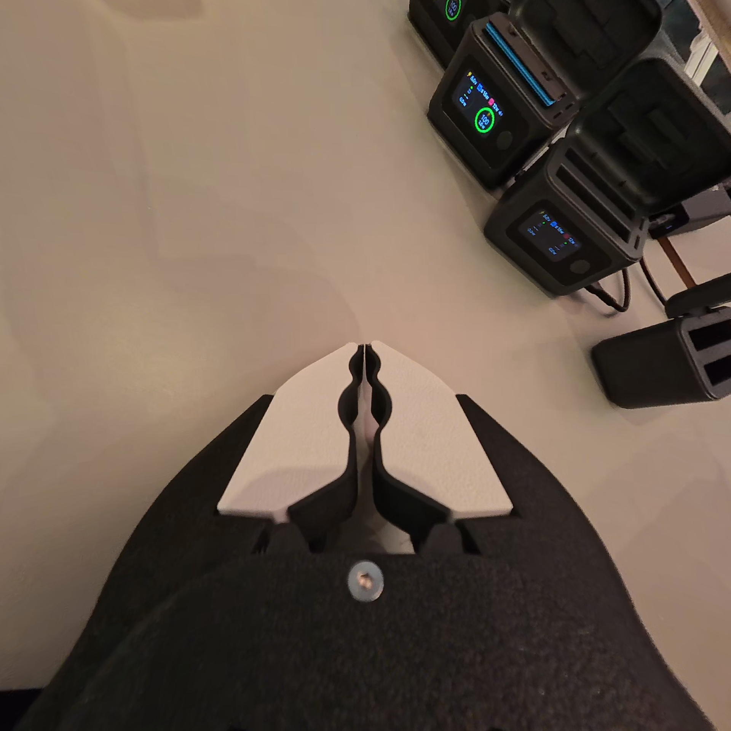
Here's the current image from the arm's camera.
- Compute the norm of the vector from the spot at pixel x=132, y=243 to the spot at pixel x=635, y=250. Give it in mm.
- Roughly 250 millimeters.
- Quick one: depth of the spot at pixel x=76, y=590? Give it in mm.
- About 97 millimeters from the camera.
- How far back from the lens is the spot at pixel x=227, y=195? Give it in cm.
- 14.8 centimeters.
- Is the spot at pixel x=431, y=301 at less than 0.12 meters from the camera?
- nope
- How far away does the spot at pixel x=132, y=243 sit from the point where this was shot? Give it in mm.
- Maybe 128 millimeters.
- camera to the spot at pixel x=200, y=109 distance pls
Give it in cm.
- It's about 15.4 centimeters away.
